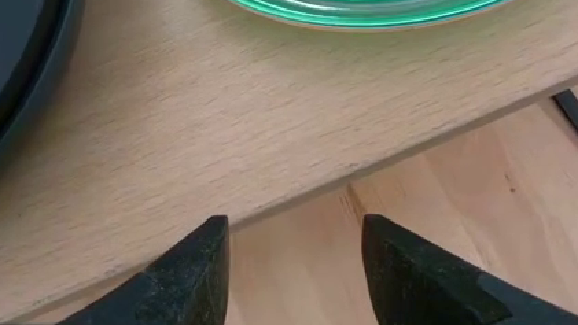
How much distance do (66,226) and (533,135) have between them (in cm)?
25.0

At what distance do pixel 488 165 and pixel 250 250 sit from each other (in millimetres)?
146

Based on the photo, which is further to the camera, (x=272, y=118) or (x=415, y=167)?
(x=415, y=167)

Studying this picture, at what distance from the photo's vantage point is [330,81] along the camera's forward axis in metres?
0.14

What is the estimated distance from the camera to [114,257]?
12.9 cm

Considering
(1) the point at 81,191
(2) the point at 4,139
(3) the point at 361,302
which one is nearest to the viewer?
(2) the point at 4,139

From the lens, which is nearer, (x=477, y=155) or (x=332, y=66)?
(x=332, y=66)

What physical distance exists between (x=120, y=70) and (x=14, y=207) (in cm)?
5.7

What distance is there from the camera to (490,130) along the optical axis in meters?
0.27

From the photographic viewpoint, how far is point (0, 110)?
0.11m

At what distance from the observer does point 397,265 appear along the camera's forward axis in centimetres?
8.8

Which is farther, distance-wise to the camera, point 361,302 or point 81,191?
point 361,302

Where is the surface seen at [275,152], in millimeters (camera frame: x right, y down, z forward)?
(-4, -3, 132)

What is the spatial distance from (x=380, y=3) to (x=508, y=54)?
0.04 meters

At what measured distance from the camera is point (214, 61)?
0.14m

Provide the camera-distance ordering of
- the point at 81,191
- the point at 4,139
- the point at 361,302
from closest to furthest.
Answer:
1. the point at 4,139
2. the point at 81,191
3. the point at 361,302

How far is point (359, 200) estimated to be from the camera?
0.874ft

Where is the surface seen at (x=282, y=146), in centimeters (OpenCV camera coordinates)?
(-0.2, -0.5, 13.3)

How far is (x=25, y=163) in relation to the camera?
0.14 metres

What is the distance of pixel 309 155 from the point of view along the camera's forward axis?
0.13 metres

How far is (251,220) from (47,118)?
0.08 m

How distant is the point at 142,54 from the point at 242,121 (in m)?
0.04

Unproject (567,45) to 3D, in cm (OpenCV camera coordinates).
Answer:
(7.9, -3.3, 13.0)
